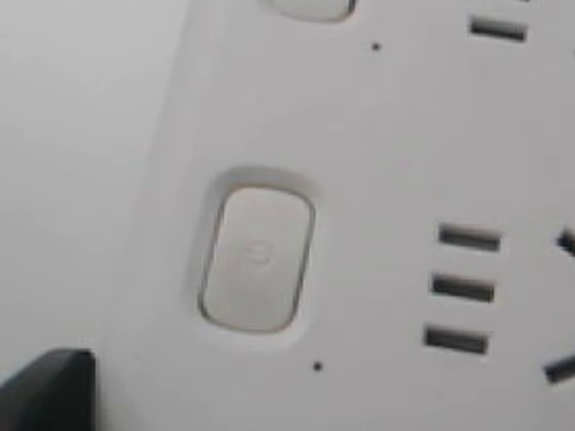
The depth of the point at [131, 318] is twelve centimetres.
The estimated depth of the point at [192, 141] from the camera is twelve centimetres.
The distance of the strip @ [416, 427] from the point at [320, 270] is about two centimetres.
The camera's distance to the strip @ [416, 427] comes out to eleven centimetres.
